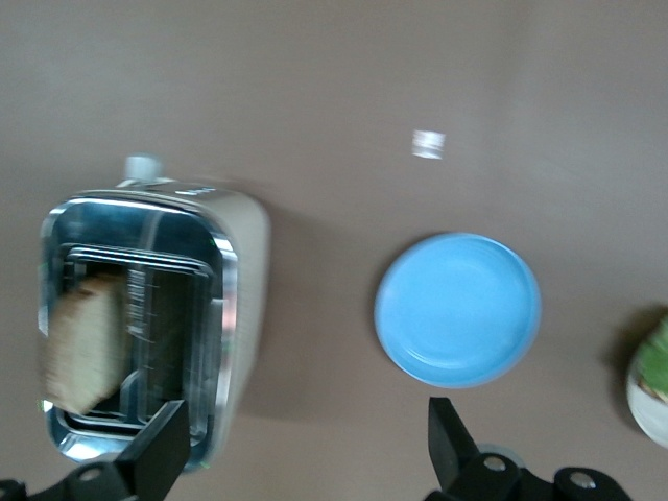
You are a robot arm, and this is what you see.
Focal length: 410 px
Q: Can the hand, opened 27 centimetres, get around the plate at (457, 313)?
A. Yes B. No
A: A
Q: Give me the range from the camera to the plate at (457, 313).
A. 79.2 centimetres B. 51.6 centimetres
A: B
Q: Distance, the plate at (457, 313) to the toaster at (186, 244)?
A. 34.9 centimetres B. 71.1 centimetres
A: A
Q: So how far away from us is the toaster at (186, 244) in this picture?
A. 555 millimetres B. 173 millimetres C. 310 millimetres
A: C
